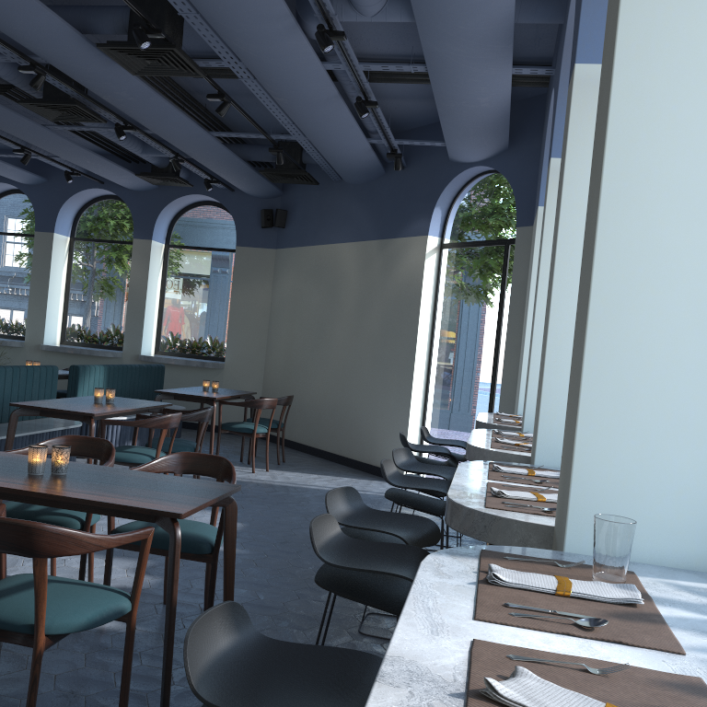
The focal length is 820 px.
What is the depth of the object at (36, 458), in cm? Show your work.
Edge pixels: (38, 444), (37, 476)
Actual span ≈ 13.3 cm
Span in the image = √((38 − 37)² + (476 − 444)²) = 32 px
Distance = focal length × actual span / span in the image = 820 × 13.3 / 32 = 340.8 cm
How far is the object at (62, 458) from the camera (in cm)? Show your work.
Edge pixels: (61, 445), (59, 475)
Actual span ≈ 13.3 cm
Span in the image = √((61 − 59)² + (475 − 445)²) = 30 px
Distance = focal length × actual span / span in the image = 820 × 13.3 / 30 = 363.5 cm
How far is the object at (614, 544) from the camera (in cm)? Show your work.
Edge pixels: (615, 514), (606, 581)
Actual span ≈ 13.4 cm
Span in the image = √((615 − 606)² + (581 − 514)²) = 68 px
Distance = focal length × actual span / span in the image = 820 × 13.4 / 68 = 161.6 cm
